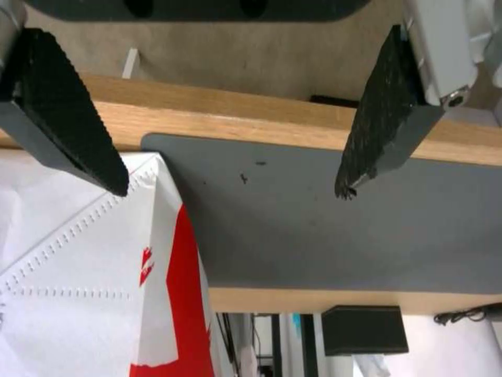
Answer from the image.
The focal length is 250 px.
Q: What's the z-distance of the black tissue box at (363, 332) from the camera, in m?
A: 0.721
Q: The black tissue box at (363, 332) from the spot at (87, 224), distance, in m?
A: 0.745
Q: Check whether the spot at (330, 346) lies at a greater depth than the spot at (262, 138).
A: Yes.
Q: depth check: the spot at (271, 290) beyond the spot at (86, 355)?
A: Yes.
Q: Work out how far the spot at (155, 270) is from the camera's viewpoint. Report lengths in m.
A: 0.211
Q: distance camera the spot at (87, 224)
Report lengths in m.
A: 0.207
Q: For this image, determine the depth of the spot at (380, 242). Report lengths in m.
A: 0.400
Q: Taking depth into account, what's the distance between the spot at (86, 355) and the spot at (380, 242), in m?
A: 0.391
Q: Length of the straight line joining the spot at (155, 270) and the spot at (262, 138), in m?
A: 0.125
